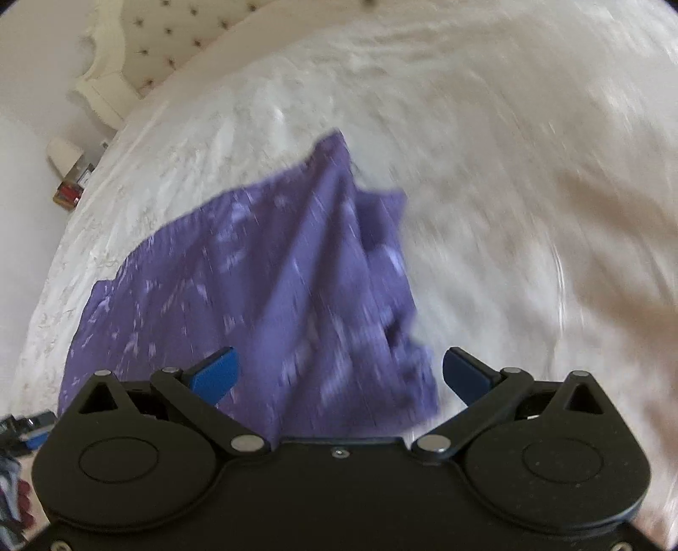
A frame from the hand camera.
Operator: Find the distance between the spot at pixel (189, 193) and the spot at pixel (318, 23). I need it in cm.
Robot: 60.8 centimeters
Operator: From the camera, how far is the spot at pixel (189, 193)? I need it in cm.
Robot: 41.8 centimeters
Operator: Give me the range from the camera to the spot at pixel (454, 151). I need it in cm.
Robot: 22.6 centimeters
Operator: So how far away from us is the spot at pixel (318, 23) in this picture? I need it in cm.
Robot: 61.2 centimeters
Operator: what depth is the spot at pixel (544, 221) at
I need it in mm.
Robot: 166 millimeters
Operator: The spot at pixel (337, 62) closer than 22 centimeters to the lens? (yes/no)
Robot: No
